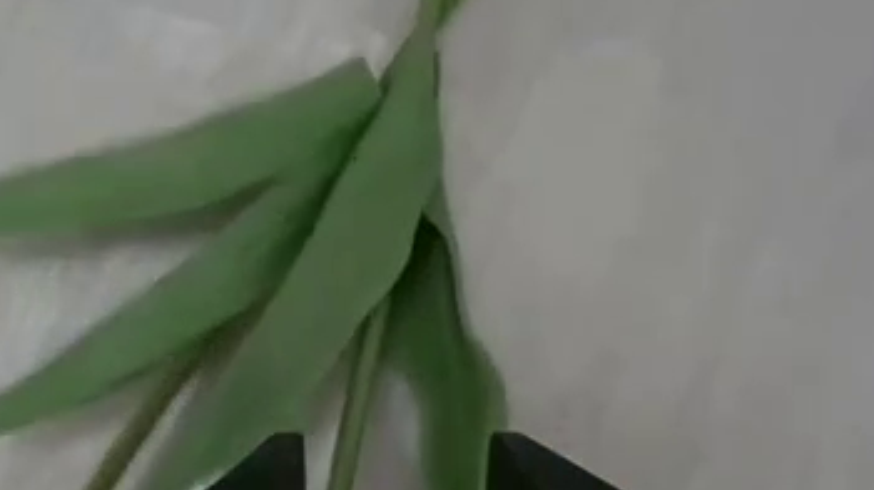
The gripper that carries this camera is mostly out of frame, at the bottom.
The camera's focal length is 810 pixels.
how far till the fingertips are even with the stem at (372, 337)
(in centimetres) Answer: 4.7 cm
